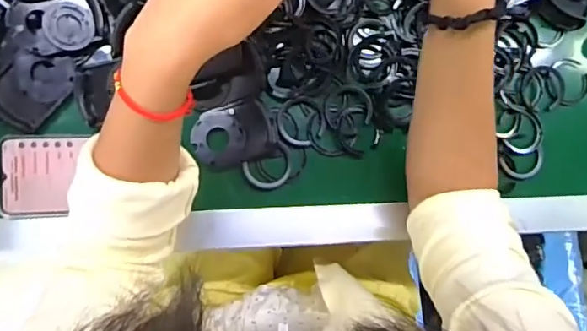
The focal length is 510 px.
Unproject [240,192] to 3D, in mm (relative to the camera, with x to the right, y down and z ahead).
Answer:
(-53, 27, 504)

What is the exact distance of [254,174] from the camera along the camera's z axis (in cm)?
50.3

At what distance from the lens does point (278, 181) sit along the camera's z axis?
0.508 metres

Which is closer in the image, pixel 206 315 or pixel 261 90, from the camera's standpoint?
pixel 261 90

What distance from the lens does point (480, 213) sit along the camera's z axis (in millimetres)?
436

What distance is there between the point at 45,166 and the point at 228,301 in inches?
10.46

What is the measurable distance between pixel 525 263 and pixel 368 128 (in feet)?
0.646

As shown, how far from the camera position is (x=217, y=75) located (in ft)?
1.573

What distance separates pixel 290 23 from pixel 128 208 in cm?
25.2

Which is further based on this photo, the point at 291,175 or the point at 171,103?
the point at 291,175

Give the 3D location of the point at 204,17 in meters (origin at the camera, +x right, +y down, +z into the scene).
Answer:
(-0.053, -0.088, 0.299)

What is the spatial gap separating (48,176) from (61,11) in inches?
6.05

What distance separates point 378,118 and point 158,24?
28.0 cm

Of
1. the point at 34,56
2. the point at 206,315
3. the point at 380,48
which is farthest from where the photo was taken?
the point at 206,315

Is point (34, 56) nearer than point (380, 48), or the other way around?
point (34, 56)

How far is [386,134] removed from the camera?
0.528 metres

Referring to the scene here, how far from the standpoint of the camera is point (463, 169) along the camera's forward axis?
0.441 metres

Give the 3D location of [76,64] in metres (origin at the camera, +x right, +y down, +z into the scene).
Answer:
(-0.205, -0.095, 0.476)

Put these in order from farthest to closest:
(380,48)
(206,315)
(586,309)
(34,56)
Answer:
1. (586,309)
2. (206,315)
3. (380,48)
4. (34,56)

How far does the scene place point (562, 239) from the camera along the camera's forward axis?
1184mm

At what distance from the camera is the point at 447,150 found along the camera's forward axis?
0.440 metres

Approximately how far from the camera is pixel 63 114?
48.5 centimetres

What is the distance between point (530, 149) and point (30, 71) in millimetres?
516
